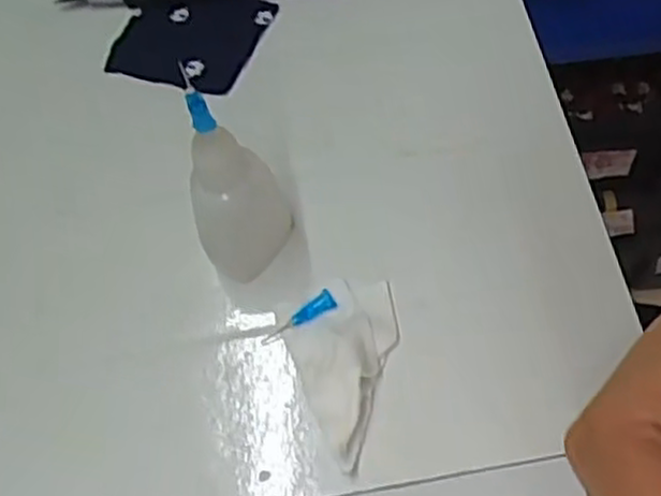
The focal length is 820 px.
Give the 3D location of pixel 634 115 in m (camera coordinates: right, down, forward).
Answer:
(0.366, -0.160, 0.964)

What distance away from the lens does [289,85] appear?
0.35 meters

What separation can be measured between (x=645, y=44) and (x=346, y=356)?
708mm

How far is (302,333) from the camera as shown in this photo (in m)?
0.30

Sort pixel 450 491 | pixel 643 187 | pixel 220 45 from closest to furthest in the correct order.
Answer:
pixel 450 491
pixel 220 45
pixel 643 187

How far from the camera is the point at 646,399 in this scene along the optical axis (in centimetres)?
17.5

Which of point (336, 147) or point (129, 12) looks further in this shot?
point (129, 12)

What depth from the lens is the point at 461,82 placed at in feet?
1.13

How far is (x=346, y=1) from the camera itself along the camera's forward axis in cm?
37.7

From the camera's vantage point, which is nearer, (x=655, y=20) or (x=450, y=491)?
(x=450, y=491)

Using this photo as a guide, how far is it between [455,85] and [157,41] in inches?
5.51

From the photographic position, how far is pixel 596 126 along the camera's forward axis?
0.97m

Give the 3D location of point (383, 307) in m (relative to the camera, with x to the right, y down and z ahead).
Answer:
(0.019, 0.022, 0.297)

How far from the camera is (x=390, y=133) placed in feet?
1.10

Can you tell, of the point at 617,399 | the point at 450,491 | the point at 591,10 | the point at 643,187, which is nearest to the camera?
the point at 617,399

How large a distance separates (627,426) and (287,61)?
9.50 inches

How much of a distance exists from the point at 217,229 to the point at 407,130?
0.313 feet

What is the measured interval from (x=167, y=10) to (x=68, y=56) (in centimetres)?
5.0

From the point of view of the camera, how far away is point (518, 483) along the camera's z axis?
0.866 ft

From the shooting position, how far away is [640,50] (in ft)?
2.82

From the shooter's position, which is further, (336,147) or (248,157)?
(336,147)

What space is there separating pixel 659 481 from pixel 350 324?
0.469 ft

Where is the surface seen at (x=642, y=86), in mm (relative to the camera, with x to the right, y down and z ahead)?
(378, -196, 970)
